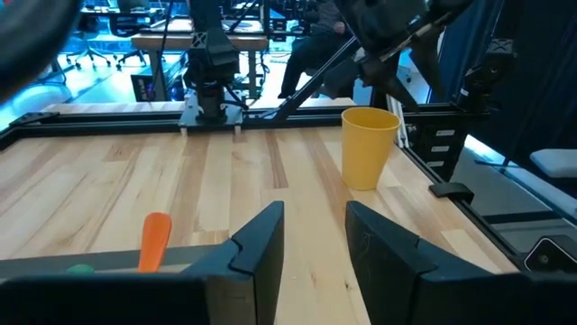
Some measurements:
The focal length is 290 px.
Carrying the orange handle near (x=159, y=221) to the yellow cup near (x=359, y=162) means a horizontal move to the right in the frame.
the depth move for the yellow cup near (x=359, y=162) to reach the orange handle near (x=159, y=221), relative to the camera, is closer
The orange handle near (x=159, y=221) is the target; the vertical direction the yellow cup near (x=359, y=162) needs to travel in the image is down.
